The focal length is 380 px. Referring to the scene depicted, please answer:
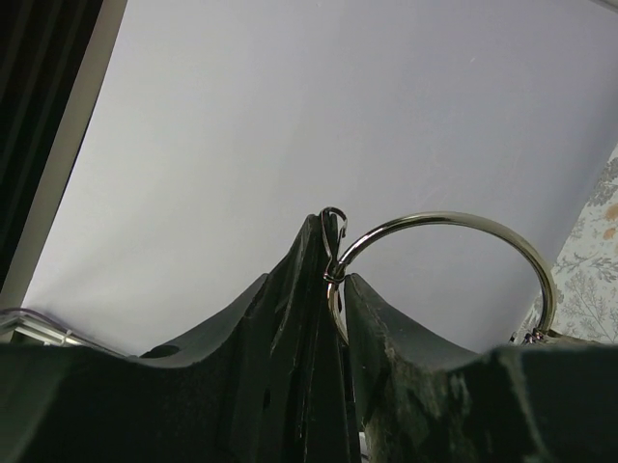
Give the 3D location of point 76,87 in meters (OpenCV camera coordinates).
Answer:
(-0.964, -0.609, 1.529)

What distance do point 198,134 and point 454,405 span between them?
0.75 m

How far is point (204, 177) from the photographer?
0.74 m

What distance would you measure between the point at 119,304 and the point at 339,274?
0.75m

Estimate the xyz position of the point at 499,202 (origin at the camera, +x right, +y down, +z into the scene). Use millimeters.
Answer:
(363, -66, 729)

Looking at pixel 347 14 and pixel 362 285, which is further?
pixel 347 14

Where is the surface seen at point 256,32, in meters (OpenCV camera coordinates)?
(-0.105, -0.381, 0.701)

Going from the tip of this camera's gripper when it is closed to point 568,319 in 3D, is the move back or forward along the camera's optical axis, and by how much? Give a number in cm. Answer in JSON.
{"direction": "forward", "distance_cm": 43.2}

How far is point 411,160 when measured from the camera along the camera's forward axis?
2.384 feet

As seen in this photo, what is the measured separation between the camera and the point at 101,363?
34mm

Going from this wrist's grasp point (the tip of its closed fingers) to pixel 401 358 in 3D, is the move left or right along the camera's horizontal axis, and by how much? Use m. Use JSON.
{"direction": "right", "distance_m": 0.018}

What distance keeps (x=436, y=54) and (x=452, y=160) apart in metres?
0.20

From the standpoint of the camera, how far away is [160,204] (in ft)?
2.44

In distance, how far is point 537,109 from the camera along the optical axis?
0.71 metres

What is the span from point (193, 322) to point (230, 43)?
0.55 m

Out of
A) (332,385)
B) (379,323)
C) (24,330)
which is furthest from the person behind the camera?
(24,330)

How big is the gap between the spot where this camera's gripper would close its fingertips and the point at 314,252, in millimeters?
15

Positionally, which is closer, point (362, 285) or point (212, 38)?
point (362, 285)

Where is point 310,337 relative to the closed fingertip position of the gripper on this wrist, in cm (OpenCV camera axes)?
(0.0, 2.3, 0.7)

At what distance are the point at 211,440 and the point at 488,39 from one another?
0.82 m

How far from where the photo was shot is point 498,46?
69.6cm

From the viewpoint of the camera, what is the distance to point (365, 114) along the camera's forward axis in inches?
28.27

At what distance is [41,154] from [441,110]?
161.9cm

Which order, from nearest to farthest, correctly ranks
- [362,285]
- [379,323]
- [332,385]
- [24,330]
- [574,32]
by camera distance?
[379,323] < [362,285] < [332,385] < [574,32] < [24,330]

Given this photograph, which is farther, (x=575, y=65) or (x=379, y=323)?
(x=575, y=65)

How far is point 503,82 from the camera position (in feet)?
2.31

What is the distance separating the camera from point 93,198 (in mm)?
749
